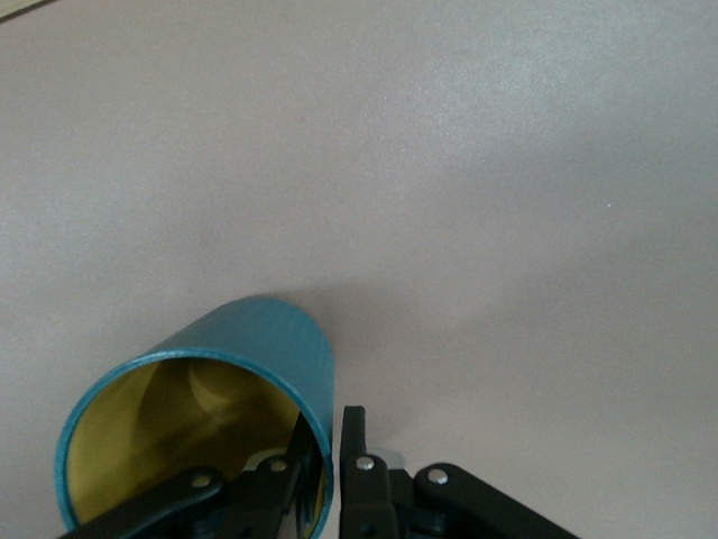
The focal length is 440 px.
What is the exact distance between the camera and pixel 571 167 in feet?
0.70

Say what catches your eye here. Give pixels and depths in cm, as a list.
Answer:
- cup [213, 417]: 20.6 cm

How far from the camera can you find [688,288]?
22.2 cm

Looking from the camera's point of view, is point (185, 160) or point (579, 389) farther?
point (579, 389)

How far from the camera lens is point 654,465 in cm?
23.3

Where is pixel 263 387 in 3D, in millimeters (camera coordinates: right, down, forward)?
(-49, 58, 216)

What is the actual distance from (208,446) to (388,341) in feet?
0.32

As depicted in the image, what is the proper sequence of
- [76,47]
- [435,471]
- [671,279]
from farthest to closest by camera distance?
[671,279] → [76,47] → [435,471]

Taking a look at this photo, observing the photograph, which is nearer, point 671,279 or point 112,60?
point 112,60

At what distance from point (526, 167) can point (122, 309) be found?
21.1cm

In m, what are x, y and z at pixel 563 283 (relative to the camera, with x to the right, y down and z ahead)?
(0.103, 0.006, 0.219)

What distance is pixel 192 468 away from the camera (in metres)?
0.11

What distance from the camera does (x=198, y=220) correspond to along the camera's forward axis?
8.27 inches

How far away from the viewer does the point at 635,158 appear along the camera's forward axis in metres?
0.21

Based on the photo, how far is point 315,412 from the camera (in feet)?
0.42

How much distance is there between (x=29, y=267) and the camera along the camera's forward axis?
210 millimetres

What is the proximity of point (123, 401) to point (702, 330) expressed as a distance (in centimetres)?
27.3

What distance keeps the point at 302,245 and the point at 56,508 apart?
0.19 meters
